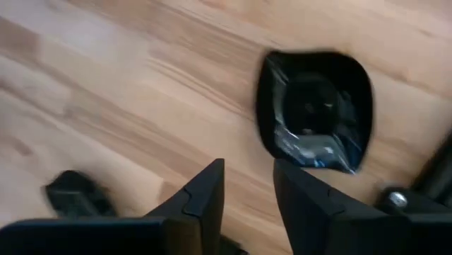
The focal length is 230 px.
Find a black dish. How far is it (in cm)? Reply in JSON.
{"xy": [314, 110], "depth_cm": 17.5}
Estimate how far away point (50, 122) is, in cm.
28.0
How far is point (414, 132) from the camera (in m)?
0.176
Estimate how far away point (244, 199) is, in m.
0.228
